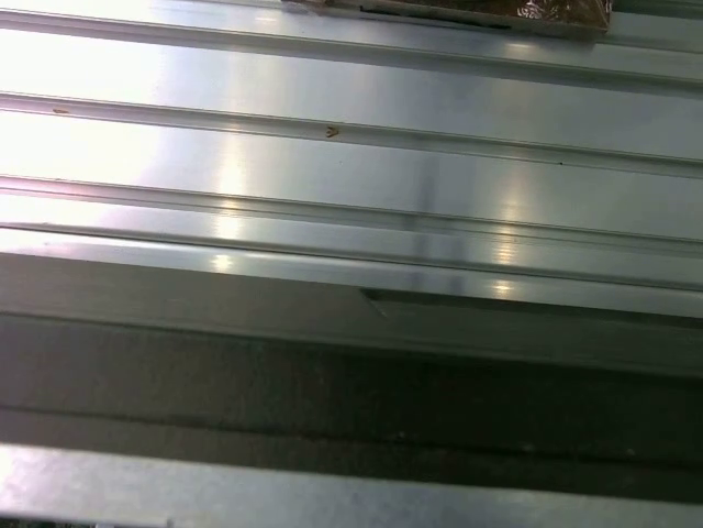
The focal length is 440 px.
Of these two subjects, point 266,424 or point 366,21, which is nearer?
point 266,424

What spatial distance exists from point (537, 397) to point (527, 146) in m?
0.202

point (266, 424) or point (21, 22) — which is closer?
point (266, 424)

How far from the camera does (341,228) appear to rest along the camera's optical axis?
22.0cm

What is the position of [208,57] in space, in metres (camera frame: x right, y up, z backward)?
(-0.069, 0.103, -0.212)

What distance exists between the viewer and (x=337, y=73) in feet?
0.701

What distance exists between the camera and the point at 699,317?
0.226 m

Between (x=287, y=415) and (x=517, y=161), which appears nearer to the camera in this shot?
(x=287, y=415)

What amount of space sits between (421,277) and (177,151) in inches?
5.40

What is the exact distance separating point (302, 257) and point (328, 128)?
0.216 ft

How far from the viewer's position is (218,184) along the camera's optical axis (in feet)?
0.709

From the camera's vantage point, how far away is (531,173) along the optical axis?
22.1 cm

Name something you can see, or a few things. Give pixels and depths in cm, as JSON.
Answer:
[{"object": "ribbed aluminium table", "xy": [331, 177], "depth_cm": 21.8}]

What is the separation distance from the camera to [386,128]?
0.216 m

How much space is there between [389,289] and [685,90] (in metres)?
0.181

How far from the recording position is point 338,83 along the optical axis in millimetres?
214

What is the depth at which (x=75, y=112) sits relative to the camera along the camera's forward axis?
0.696ft

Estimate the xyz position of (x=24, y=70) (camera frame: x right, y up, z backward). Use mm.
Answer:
(-157, 96, -209)
